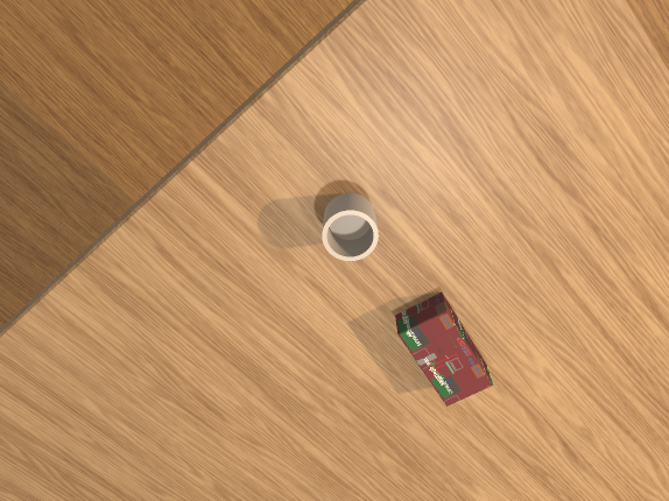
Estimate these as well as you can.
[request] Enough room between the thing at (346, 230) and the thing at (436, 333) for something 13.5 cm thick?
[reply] No.
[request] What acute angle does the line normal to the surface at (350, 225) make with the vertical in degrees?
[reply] Around 0 deg.
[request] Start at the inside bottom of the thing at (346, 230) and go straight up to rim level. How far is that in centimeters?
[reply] Around 2.4 cm.
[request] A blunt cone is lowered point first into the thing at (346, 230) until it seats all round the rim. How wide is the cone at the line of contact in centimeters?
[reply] Around 3.1 cm.
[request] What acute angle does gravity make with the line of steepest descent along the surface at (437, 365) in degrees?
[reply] Around 90 deg.
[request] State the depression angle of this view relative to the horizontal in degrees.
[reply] Around 63 deg.
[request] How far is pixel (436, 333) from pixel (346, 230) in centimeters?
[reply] Around 10.0 cm.
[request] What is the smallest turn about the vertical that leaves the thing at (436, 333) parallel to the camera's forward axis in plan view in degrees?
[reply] Around 32 deg.
